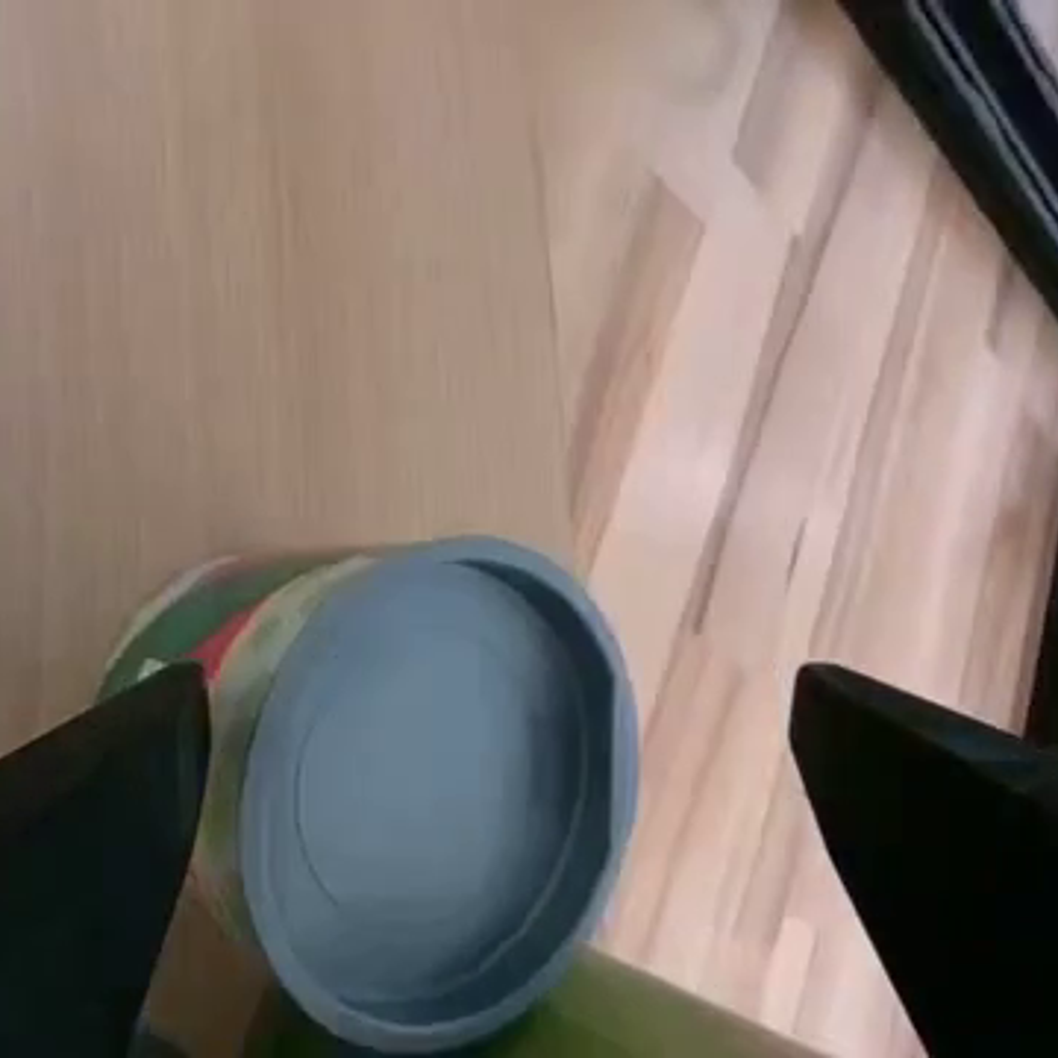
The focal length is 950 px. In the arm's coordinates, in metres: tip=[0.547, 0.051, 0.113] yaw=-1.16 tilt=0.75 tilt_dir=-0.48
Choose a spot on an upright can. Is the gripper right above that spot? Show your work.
Upright can: pixel (430, 789)
Where the gripper would land: (397, 684)
Offset right in the picture ≈ 0.007 m
Offset up in the picture ≈ -0.015 m
Picture right, in the arm's axes = (cos(yaw), sin(yaw)) = (cos(-1.16), sin(-1.16)) = (0.399, -0.917)
Picture up, in the arm's axes = (-sin(yaw), cos(yaw)) = (0.917, 0.399)
Move = offset right * picture right + offset up * picture up = 0.007 * (0.399, -0.917) + (-0.015) * (0.917, 0.399) = (-0.011, -0.012) m
New position = tip + move = (0.547, 0.051) + (-0.011, -0.012) = (0.536, 0.039) m
Length of the move = sqrt((-0.011)^2 + (-0.012)^2) = 0.016 m
Lined up (within 0.02 m)? 0.016 < 0.02, so yes
